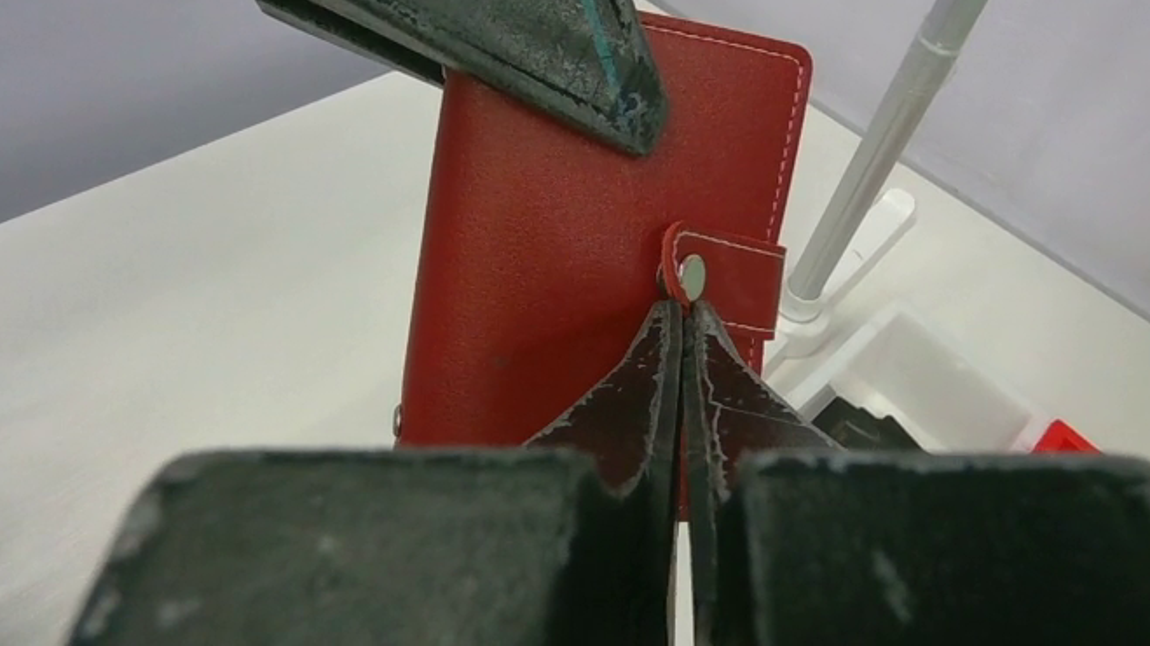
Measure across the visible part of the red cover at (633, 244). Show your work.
True size ≈ 7.1 cm
Edges: (427, 215), (781, 266)
Size in pixels = sqrt((781 - 427)^2 + (266 - 215)^2) = 358 px
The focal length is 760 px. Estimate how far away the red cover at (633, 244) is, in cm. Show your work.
Distance = focal length * true size / size in pixels = 760 * 7.1 / 358 = 15.1 cm
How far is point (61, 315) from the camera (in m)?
0.45
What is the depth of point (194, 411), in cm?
42.8
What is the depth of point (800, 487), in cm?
3.3
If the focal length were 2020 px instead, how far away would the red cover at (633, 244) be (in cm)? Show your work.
Distance = focal length * true size / size in pixels = 2020 * 7.1 / 358 = 40.1 cm
